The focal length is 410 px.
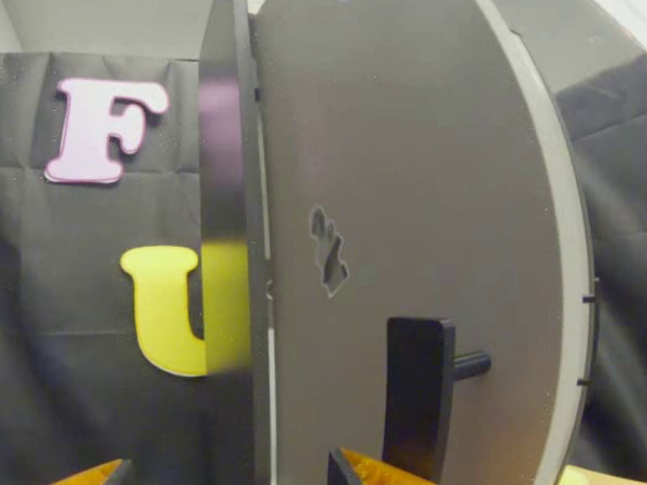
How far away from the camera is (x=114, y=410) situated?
704mm

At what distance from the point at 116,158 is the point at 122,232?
0.702 feet

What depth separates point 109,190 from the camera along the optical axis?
82.1 centimetres

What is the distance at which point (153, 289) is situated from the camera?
829 millimetres

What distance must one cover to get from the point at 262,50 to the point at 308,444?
44.9 cm

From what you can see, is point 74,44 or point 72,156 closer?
point 72,156

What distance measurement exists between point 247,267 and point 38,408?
66.3 cm

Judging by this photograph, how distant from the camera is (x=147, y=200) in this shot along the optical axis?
879 millimetres

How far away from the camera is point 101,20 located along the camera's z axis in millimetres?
1681

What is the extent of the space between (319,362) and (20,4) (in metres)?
2.417

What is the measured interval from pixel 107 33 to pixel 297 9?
2220mm

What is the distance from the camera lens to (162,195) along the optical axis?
90.8 centimetres

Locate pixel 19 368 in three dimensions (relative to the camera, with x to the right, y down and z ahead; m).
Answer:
(-0.602, 0.295, 0.596)

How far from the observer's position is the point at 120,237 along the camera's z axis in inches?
32.11

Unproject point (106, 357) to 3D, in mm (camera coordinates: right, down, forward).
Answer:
(-454, 282, 727)

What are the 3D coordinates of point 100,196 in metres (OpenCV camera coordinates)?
(-0.503, -0.128, 0.803)

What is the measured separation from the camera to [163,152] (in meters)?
0.933

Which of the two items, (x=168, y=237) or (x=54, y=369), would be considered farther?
(x=168, y=237)

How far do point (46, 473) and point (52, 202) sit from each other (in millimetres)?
702

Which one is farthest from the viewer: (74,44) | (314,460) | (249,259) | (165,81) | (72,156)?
(74,44)

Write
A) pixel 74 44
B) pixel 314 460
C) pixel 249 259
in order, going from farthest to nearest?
pixel 74 44
pixel 249 259
pixel 314 460

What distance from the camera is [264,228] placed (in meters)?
0.373

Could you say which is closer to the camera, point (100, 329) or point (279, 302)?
point (279, 302)
